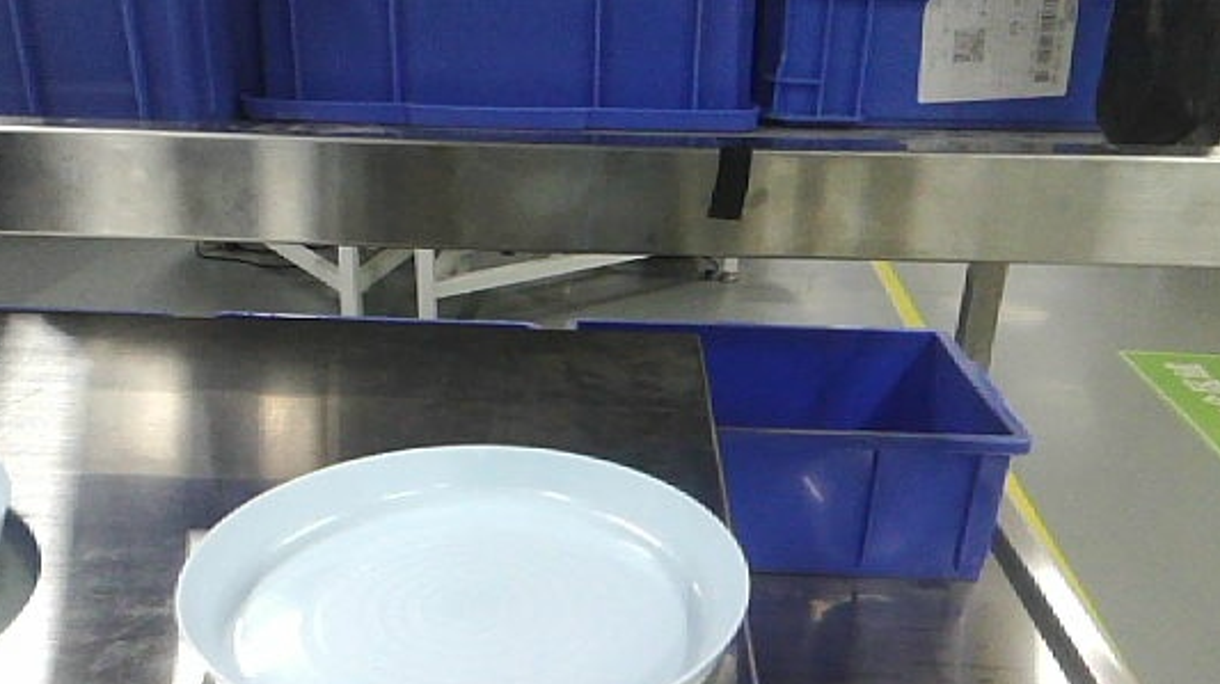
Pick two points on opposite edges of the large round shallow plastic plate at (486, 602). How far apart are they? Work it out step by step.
Actual size ~ 17.6 cm
Edges: (185, 635), (747, 574)
Size in pixels = sqrt((747 - 185)**2 + (635 - 574)**2) = 565 px
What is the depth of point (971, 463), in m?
1.115
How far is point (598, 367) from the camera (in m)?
0.598
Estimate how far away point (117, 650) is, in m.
0.365
